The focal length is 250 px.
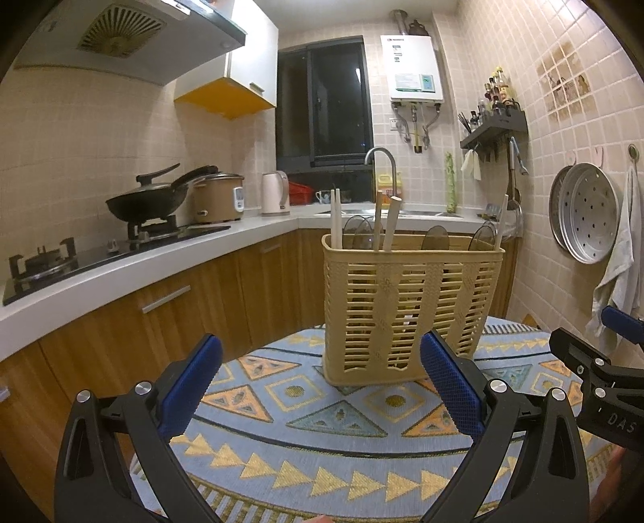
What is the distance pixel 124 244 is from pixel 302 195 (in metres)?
1.256

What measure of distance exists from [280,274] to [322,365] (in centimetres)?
74.1

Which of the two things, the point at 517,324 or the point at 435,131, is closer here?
the point at 517,324

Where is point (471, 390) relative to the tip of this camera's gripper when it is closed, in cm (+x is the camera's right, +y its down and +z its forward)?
(5.0, 0.7, -6.6)

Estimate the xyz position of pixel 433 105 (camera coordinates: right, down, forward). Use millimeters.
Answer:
(710, -1029, 1210)

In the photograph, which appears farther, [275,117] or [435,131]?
[275,117]

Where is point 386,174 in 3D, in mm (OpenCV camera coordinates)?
(403, -580, 1442)

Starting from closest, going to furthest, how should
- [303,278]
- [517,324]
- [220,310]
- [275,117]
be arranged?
[517,324] → [220,310] → [303,278] → [275,117]

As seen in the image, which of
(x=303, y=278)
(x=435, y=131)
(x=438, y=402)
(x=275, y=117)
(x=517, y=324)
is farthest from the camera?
(x=275, y=117)

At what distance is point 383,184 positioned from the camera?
1442mm

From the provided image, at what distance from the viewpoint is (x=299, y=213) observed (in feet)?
4.410

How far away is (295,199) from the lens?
5.430 feet

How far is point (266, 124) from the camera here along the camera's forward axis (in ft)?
4.809

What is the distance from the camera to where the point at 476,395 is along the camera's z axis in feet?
0.201

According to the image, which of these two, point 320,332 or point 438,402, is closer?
point 438,402

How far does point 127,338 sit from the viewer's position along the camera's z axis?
1.125 ft

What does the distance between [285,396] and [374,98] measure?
5.661 ft

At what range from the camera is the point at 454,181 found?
1327 mm

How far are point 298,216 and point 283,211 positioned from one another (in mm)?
198

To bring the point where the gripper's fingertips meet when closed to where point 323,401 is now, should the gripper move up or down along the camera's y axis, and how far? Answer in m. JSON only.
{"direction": "down", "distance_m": 0.098}

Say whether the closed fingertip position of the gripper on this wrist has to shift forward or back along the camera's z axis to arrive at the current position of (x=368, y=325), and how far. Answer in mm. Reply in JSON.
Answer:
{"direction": "forward", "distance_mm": 90}

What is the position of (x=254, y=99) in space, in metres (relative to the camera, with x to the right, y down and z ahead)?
(-0.374, -0.938, 1.117)

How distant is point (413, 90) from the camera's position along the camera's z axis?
1.147 metres

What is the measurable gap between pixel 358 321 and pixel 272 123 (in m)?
1.747

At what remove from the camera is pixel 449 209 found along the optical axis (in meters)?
1.365

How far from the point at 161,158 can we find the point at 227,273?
785 mm

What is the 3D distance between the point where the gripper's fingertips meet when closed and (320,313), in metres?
1.084
